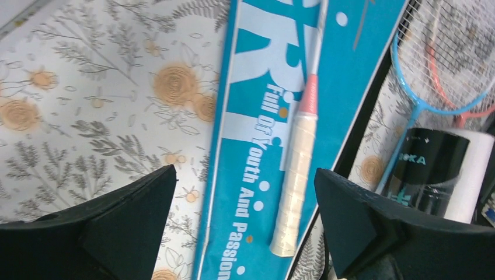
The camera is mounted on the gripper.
(1) Left/right offset of the blue cover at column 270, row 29 with respect to the end effector? Use a full sentence.
Solution: I need to move sideways to line up with the blue cover, and the move is 26 mm to the right.
(2) how far ahead along the gripper direction is the blue cover
Use a full sentence.
Solution: The fingertips would draw level with the blue cover after a forward move of 190 mm.
